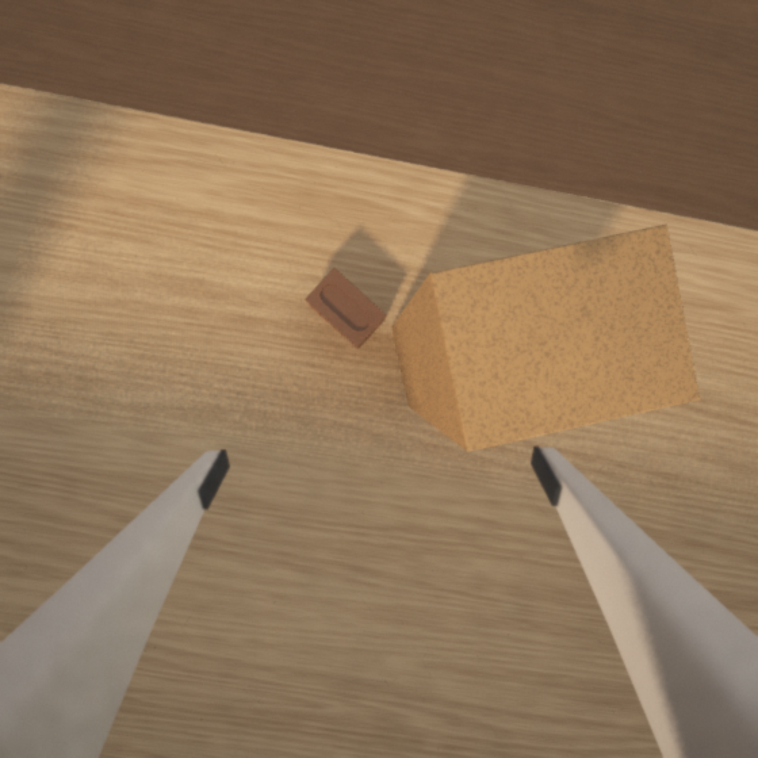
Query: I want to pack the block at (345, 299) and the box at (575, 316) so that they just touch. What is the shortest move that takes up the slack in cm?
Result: 0.9
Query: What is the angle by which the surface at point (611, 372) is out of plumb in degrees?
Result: 90
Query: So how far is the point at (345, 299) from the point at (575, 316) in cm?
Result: 22.6
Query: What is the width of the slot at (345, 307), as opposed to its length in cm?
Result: 2.0
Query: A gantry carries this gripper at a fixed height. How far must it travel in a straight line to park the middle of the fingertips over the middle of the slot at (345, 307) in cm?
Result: 8.6
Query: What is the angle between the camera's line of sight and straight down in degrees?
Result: 3
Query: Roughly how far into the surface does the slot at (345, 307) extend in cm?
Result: 0.4
